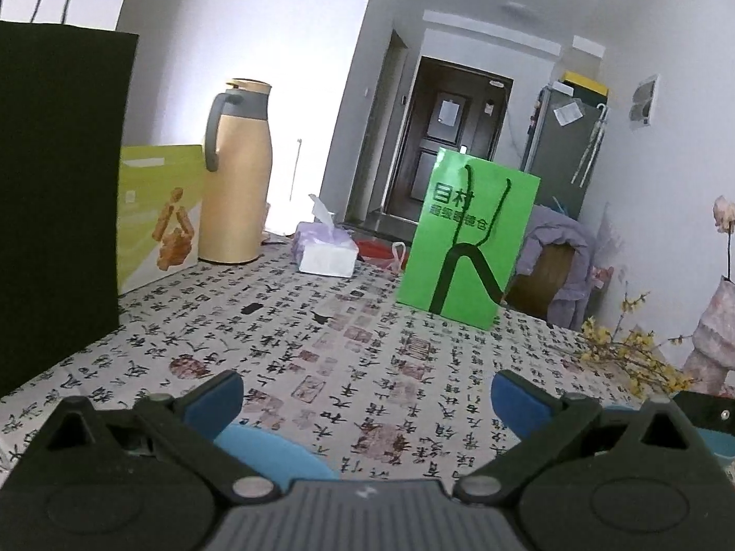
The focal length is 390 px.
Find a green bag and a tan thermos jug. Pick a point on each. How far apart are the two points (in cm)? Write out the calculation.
Green bag: at (469, 237), depth: about 64.6 cm
Tan thermos jug: at (233, 174), depth: about 61.7 cm
Gap across the image: about 41.2 cm
Depth gap = 64.6 - 61.7 = 2.9 cm
Distance = sqrt(gap across the image^2 + depth gap^2) = sqrt(41.2^2 + 2.9^2) = 41.3 cm
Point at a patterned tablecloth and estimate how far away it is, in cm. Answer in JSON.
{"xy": [363, 336], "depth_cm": 56.2}
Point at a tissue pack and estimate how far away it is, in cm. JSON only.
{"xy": [326, 248], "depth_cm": 71.5}
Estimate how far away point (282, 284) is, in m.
0.655
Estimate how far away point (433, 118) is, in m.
4.828
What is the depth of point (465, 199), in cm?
63.1
